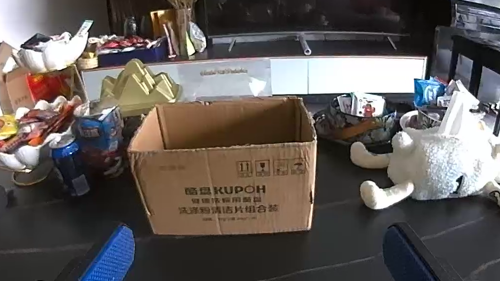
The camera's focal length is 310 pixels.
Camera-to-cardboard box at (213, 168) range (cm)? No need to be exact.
roughly 37 cm

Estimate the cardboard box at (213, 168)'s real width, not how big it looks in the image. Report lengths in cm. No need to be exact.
roughly 23 cm

